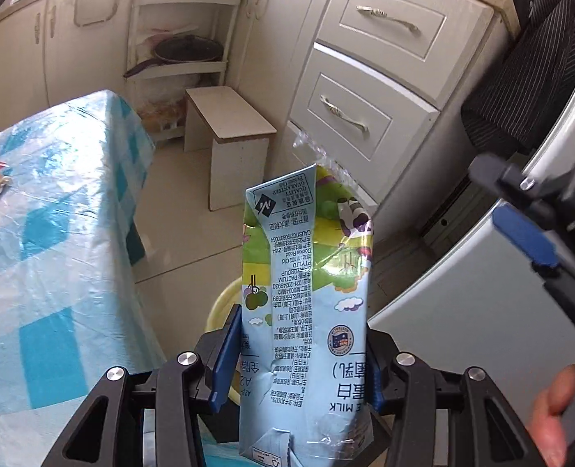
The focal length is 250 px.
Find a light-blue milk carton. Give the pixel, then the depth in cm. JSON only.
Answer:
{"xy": [308, 308], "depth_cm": 8.9}

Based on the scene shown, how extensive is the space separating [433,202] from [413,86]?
22.16 inches

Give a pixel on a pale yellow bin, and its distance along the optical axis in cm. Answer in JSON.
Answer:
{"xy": [224, 304], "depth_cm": 32.4}

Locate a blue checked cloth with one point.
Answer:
(49,246)

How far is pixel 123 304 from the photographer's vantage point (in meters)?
0.13

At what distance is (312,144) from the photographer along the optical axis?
1.836 feet

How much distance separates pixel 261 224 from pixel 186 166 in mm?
854

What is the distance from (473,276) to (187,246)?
0.64 m

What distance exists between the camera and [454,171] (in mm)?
622

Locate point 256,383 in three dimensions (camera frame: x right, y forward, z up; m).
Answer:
(-0.014, 0.093, -0.063)

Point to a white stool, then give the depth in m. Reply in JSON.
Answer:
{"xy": [234, 143], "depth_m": 0.615}

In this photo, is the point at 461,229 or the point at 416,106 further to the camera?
the point at 461,229

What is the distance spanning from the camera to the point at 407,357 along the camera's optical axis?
7.2 cm

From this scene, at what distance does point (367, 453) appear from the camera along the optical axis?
15.62 inches

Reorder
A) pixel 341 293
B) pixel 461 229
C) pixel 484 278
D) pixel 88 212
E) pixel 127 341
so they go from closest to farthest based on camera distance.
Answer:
1. pixel 341 293
2. pixel 127 341
3. pixel 88 212
4. pixel 484 278
5. pixel 461 229

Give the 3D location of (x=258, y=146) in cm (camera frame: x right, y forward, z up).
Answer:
(-7.9, 65.8, 23.8)

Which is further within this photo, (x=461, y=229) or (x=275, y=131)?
(x=461, y=229)

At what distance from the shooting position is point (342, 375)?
77 mm

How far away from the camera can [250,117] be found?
0.66 metres

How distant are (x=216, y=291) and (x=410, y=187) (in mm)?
505

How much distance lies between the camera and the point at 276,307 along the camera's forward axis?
9.6cm
